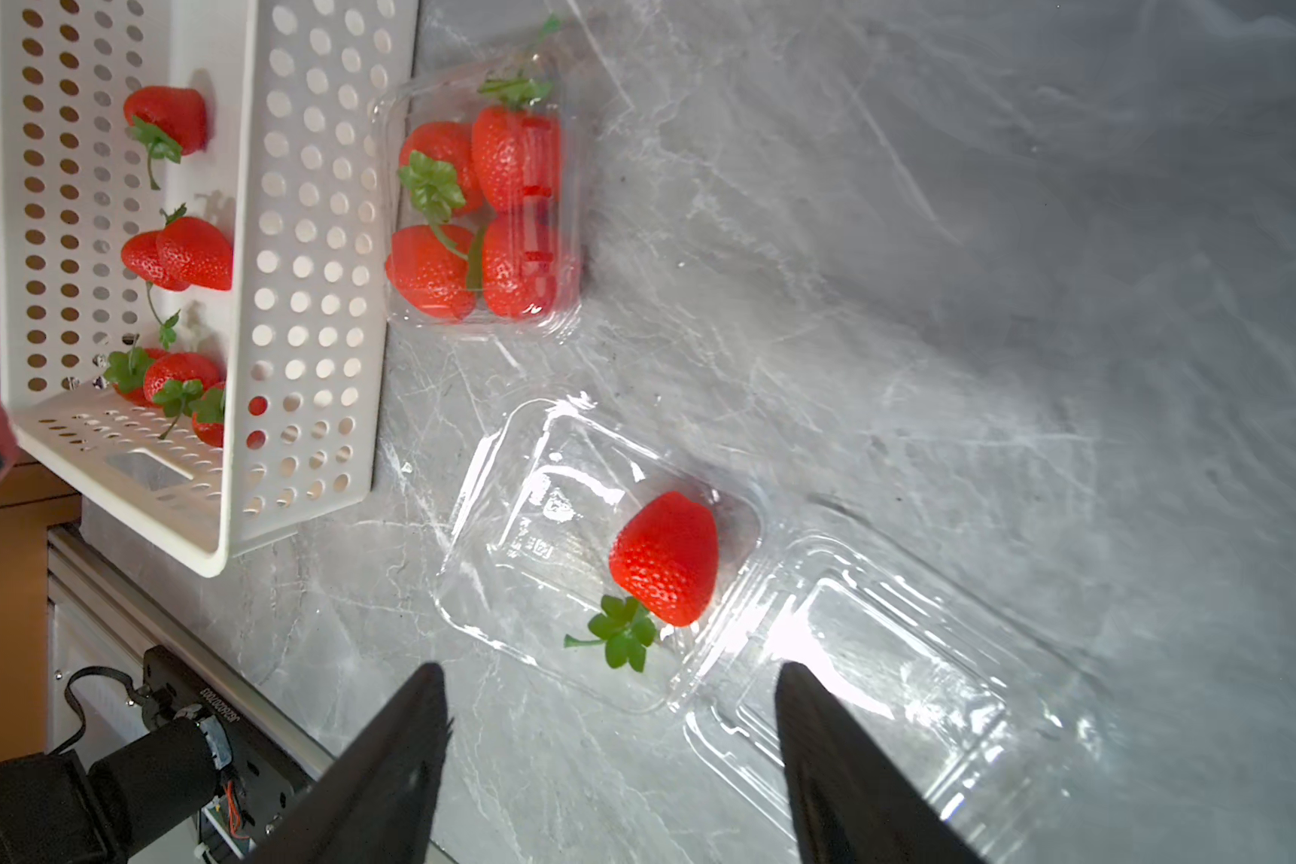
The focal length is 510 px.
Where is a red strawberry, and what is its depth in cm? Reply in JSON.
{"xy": [664, 552], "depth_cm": 17.9}
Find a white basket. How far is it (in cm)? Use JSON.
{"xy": [283, 38], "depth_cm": 20.1}
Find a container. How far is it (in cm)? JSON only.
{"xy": [514, 288], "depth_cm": 19.6}
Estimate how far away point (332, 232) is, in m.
0.24
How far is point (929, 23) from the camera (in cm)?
16.4
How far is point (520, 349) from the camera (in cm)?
24.3
